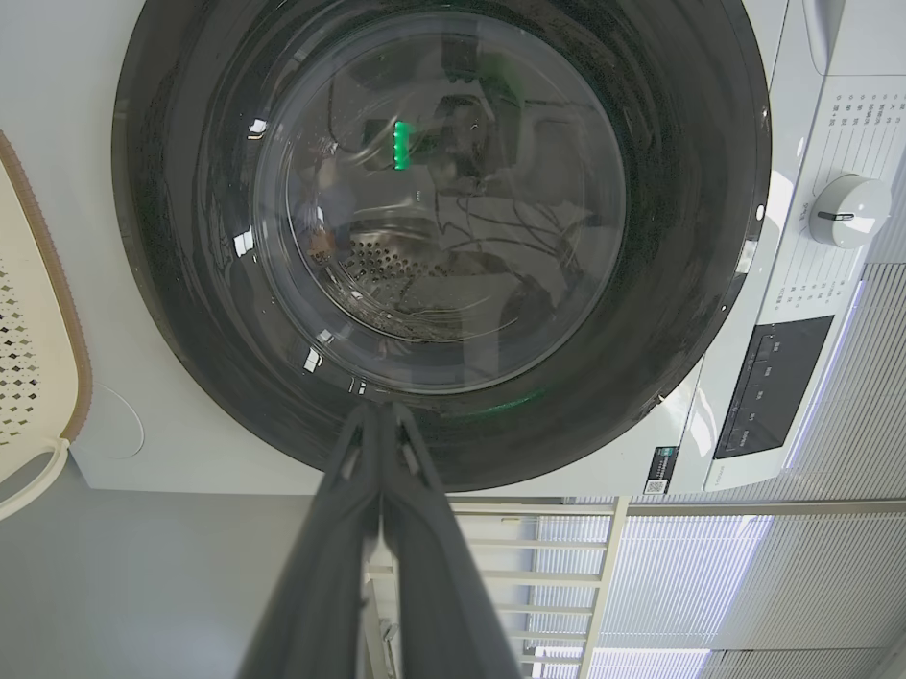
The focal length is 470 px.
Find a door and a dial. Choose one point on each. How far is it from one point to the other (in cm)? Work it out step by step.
Door: at (182, 240), depth ≈ 34.6 cm
Dial: at (849, 209), depth ≈ 31.3 cm
Gap across the image ≈ 47.6 cm
Depth gap = 34.6 - 31.3 = 3.3 cm
Total distance = sqrt(gap across the image^2 + depth gap^2) = sqrt(47.6^2 + 3.3^2) = 47.7 cm
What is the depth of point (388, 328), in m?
0.411
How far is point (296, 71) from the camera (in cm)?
31.9
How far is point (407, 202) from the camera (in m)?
0.375
